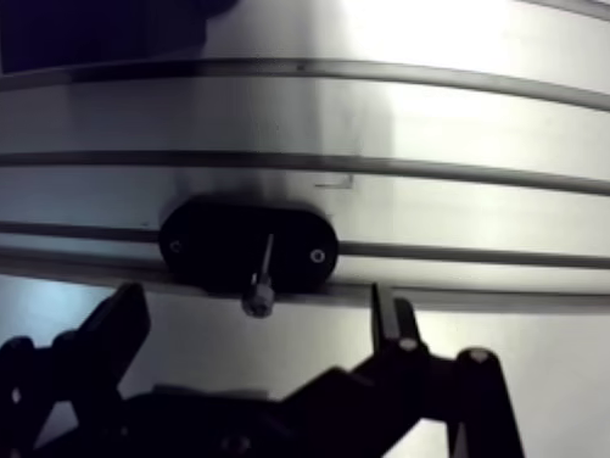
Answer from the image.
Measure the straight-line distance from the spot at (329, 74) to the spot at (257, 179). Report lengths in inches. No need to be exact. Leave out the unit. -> 3
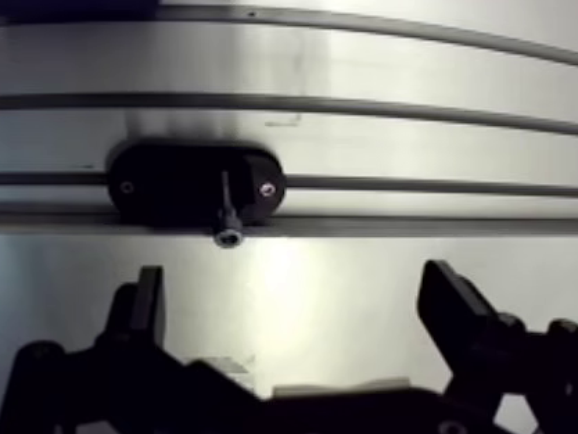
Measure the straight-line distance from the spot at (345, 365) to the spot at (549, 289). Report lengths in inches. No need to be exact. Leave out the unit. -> 7
